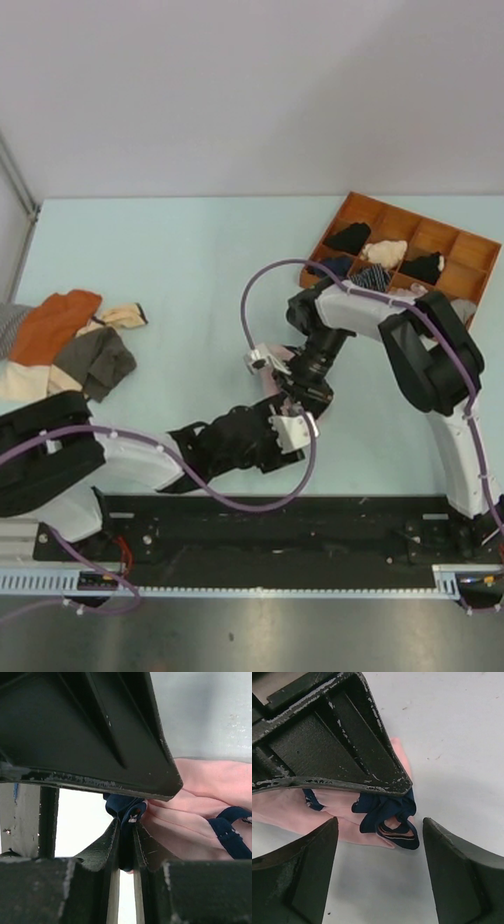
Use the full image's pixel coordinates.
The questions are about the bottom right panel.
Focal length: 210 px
Is the underwear at (344, 812) within a radius of 1.9 centimetres around the gripper fingertips?
no
